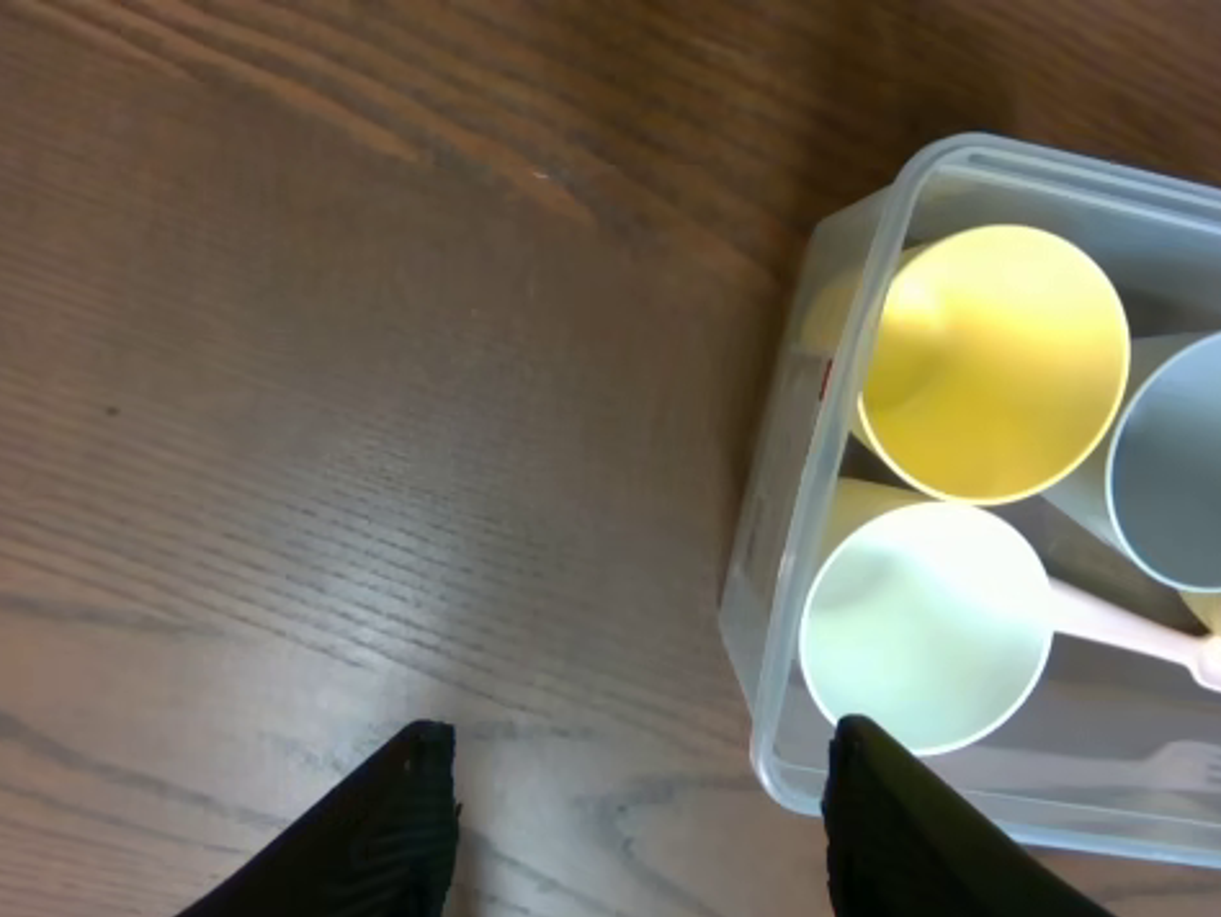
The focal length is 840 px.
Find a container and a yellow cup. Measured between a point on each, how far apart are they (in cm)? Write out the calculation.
Container: pixel (1139, 768), depth ~ 36.1 cm
Yellow cup: pixel (1003, 343), depth ~ 26.9 cm
Difference in the image plane ~ 19.9 cm
Depth difference = 36.1 - 26.9 = 9.2 cm
Distance = sqrt(difference in the image plane**2 + depth difference**2) = sqrt(19.9**2 + 9.2**2) = 21.9 cm
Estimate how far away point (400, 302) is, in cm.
28.8
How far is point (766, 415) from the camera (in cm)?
30.6
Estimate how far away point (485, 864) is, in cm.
33.4
